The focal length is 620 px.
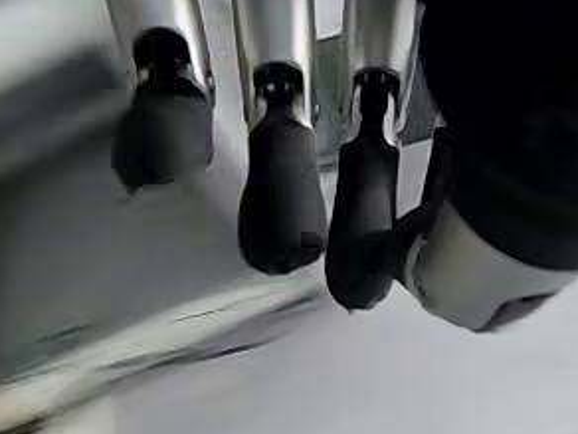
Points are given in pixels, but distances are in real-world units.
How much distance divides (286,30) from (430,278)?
6.6cm

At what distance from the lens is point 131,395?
745 mm

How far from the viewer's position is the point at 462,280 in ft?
0.35

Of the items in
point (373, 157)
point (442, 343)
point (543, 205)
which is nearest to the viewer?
point (543, 205)

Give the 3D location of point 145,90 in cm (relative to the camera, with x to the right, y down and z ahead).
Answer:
(-3.1, -2.8, 13.7)

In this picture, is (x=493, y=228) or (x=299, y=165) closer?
(x=493, y=228)

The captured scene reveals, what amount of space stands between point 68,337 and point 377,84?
68.6cm

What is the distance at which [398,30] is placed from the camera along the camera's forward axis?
0.430 ft

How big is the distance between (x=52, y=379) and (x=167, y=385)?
13.2cm

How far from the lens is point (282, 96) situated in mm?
151

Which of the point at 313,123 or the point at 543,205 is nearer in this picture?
the point at 543,205

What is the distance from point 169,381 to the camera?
0.74m

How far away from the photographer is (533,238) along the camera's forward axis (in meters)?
0.09

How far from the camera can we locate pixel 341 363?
667 mm

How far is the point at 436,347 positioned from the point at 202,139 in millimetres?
543

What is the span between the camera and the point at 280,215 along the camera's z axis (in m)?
0.14

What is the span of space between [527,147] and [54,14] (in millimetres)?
488

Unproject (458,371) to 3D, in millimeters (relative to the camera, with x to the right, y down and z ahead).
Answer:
(169, 153, 609)

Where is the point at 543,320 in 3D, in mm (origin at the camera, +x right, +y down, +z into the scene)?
(258, 104, 610)

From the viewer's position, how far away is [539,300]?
0.353 feet

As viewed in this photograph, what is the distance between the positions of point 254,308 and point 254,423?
0.395ft

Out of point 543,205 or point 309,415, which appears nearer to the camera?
point 543,205

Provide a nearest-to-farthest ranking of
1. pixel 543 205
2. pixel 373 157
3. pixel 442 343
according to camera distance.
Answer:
pixel 543 205 < pixel 373 157 < pixel 442 343
